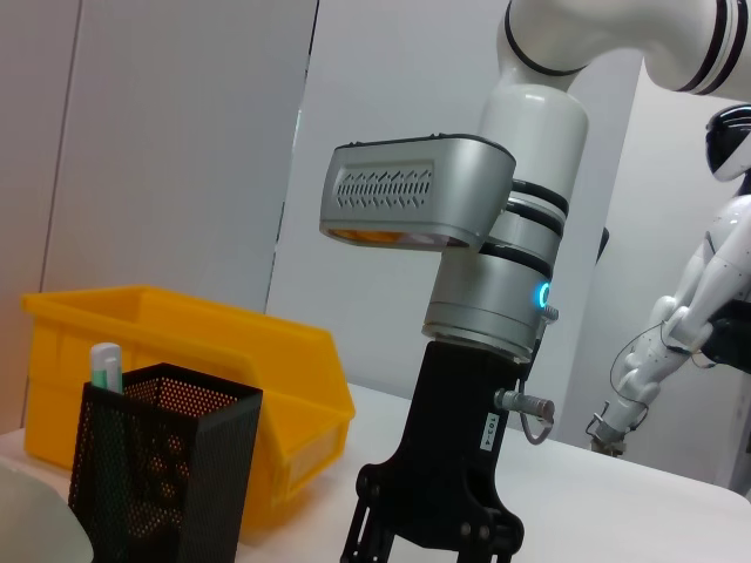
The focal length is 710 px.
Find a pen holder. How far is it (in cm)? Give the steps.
Position in the image: (166, 463)
Opposite edges: (75, 448), (248, 478)
Size in the image = sqrt((248 - 75)**2 + (478 - 448)**2) = 176 px
Real size ~ 9.7 cm
Depth = focal length * real size / size in the image = 710 * 9.7 / 176 = 39.1 cm
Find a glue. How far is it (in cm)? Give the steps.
Position in the image: (107, 365)
Opposite edges: (106, 343), (106, 388)
Size in the image = 388 - 343 = 45 px
Real size ~ 2.5 cm
Depth = focal length * real size / size in the image = 710 * 2.5 / 45 = 39.4 cm
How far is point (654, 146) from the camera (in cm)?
239.2
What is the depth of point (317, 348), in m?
0.574
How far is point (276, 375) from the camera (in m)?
0.585
